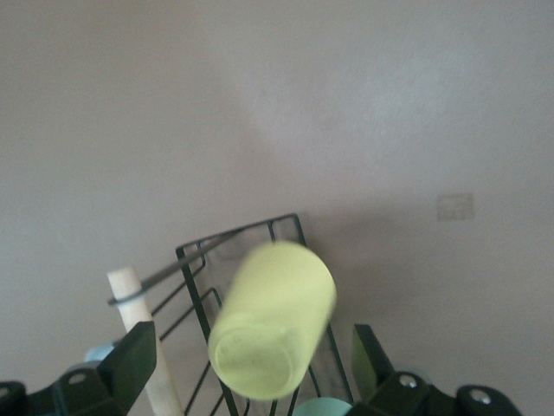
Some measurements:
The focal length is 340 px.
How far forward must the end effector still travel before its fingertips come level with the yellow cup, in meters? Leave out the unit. 0.021
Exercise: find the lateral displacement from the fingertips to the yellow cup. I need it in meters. 0.008 to the right
